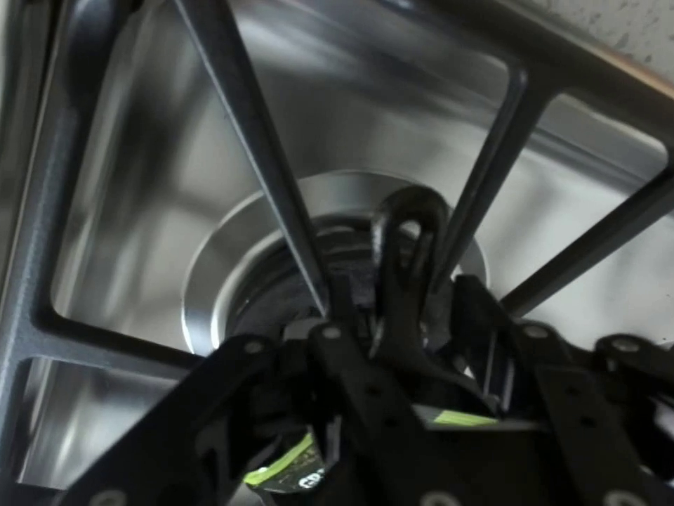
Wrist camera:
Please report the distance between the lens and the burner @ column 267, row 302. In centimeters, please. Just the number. 21.1
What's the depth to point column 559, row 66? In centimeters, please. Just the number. 15.1
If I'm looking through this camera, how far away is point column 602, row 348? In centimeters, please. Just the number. 12.4
